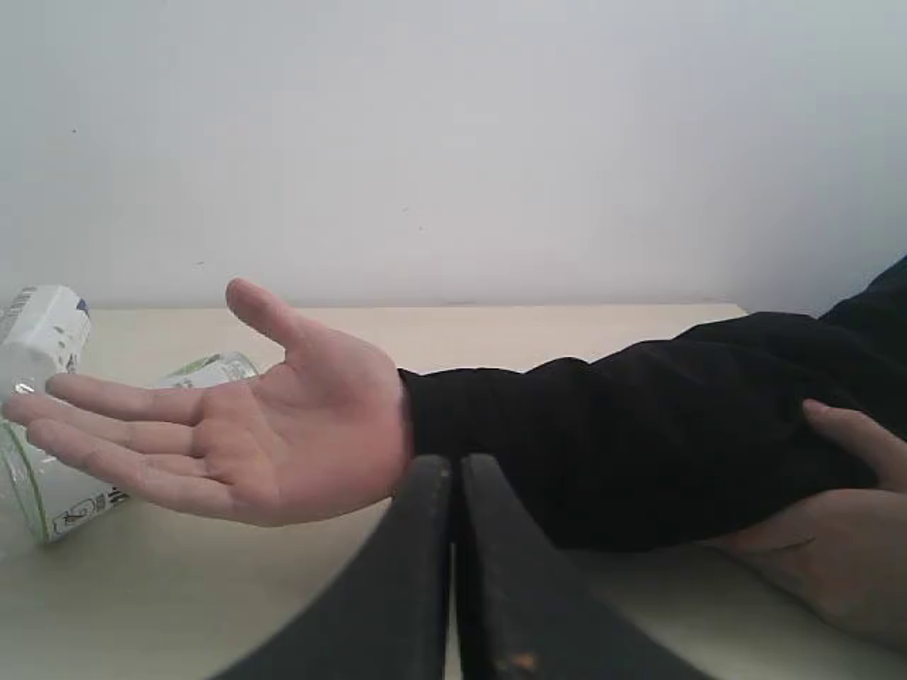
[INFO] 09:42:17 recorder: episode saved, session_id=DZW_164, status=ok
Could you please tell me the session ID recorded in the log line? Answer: The session ID is DZW_164.
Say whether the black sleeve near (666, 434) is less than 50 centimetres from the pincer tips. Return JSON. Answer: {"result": true}
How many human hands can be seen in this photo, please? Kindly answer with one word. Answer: Two
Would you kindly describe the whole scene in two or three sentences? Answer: An arm in black clothing reaches in from the right over a pale tabletop, with its open palm showing. Behind the fingers on the left are clear and white packaged items with printed labels, and a plain whitish wall fills the background. The dark jaws of a gripper show at the bottom of the view.
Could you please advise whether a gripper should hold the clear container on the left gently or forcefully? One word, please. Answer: Gently
